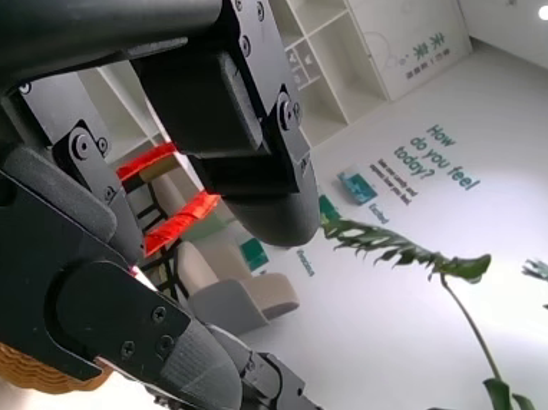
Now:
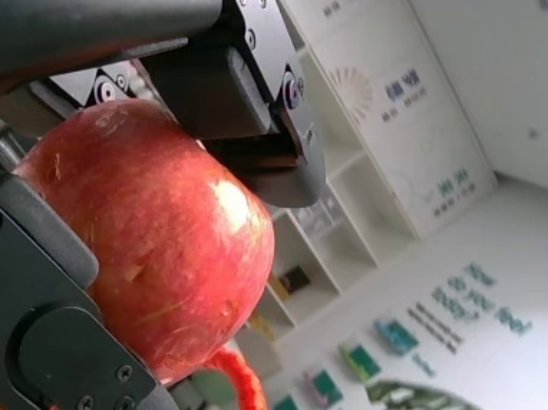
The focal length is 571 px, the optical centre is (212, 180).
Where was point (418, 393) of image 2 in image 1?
[368, 232]
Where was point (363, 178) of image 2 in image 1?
[343, 37]
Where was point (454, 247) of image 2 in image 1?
[421, 109]
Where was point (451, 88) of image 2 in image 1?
out of view
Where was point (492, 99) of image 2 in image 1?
out of view
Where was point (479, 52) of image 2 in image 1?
out of view
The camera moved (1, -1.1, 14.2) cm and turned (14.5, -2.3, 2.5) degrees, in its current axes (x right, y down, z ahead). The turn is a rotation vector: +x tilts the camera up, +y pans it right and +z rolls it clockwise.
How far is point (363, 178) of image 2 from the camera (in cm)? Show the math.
Match in image 1: (343, 37)
Lens distortion: small
Corrected for the turn = (343, 37) rotated by (-14.5, 2.3, -2.5) degrees = (360, 178)
Shift in x = 360 − 363 = -3 px, too small to triangulate
Depth ≈ 407.6 cm
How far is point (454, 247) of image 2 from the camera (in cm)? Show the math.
Match in image 1: (421, 109)
Lens distortion: small
Corrected for the turn = (421, 109) rotated by (-14.5, 2.3, -2.5) degrees = (447, 245)
Shift in x = 447 − 454 = -7 px, too small to triangulate
Depth ≈ 379.0 cm
